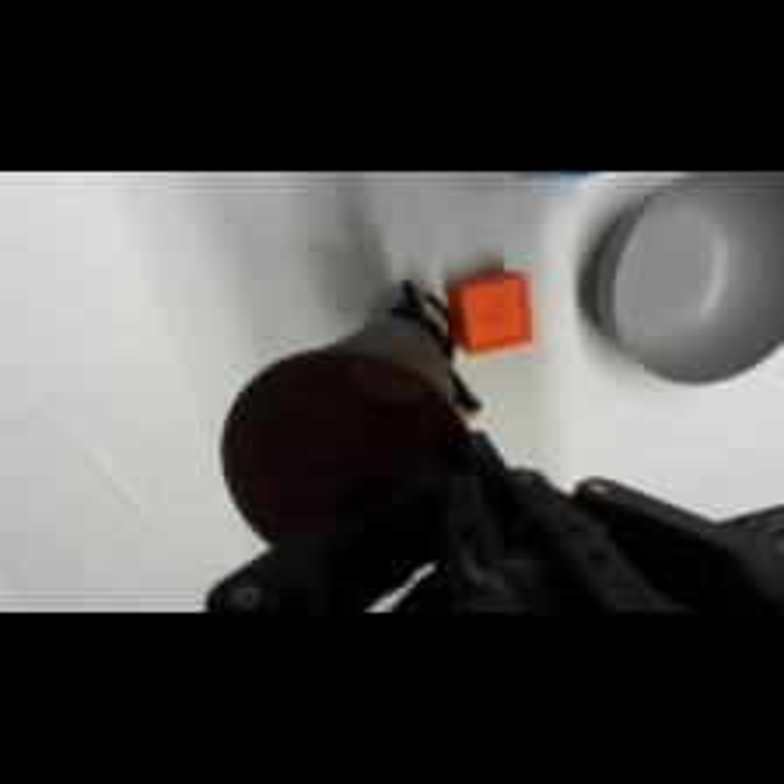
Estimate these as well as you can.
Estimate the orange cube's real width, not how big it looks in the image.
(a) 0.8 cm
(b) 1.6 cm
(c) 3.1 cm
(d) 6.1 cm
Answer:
d
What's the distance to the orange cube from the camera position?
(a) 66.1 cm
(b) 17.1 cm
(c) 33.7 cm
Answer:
c
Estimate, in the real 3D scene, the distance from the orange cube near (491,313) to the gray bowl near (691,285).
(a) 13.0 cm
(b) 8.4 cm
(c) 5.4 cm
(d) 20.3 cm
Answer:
d
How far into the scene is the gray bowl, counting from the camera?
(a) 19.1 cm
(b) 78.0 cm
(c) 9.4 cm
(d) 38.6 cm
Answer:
d
